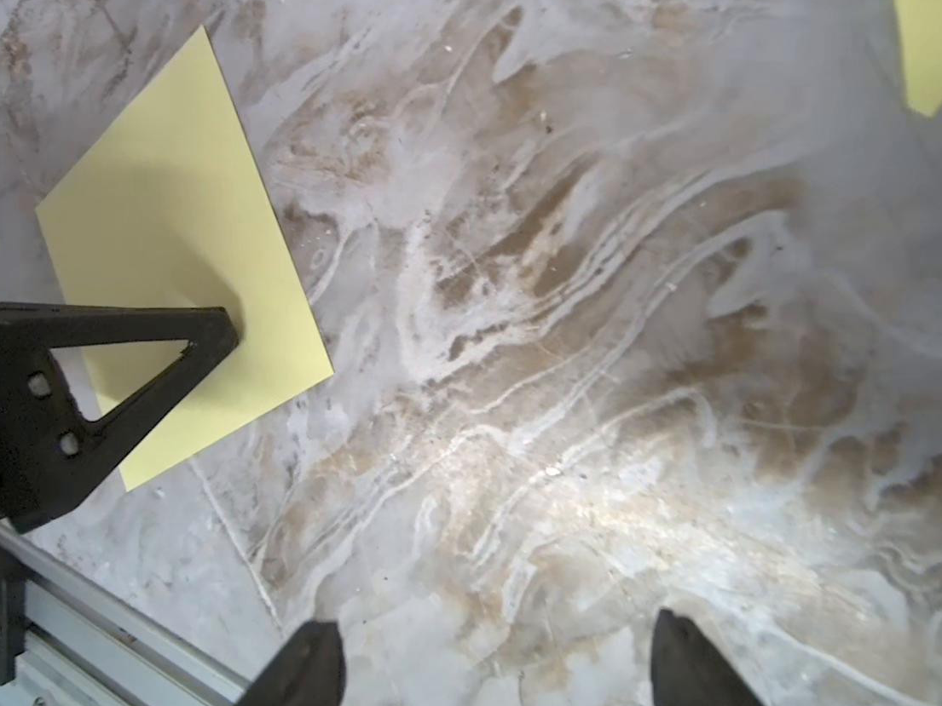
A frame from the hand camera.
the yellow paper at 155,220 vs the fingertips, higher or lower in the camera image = higher
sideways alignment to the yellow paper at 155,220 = left: 15.5 cm
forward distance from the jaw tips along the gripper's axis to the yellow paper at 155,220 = 18.3 cm
